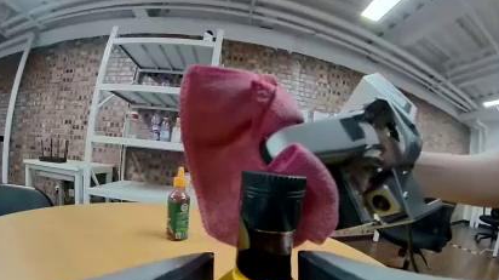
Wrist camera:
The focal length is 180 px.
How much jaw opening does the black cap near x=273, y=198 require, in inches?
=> 1
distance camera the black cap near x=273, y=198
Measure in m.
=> 0.08
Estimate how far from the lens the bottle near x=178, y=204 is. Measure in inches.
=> 16
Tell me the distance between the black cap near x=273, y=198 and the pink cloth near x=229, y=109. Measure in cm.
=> 7
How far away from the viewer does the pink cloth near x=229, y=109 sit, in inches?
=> 5
